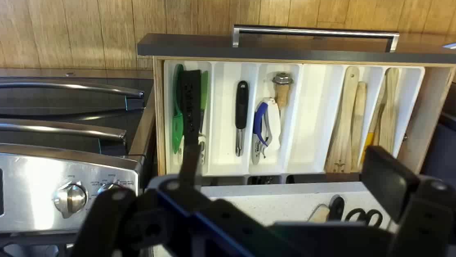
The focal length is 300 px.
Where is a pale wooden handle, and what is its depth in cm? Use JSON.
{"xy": [281, 88], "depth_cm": 68.0}
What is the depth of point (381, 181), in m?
0.142
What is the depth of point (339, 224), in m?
0.099
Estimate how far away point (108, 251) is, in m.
0.083
